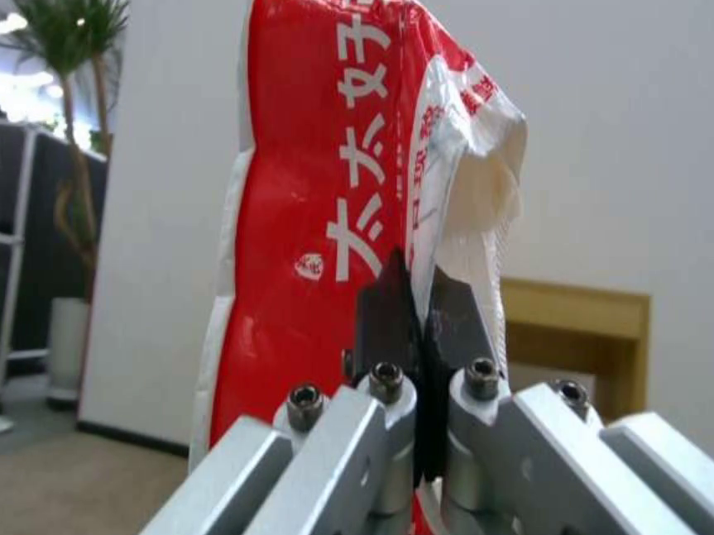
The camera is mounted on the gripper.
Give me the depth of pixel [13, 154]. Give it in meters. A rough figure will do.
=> Approx. 2.8 m.
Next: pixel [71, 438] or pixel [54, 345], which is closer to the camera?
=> Pixel [71, 438].
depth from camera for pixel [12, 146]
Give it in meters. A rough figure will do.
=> Approx. 2.8 m.
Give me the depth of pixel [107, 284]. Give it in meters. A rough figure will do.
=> Approx. 2.2 m.
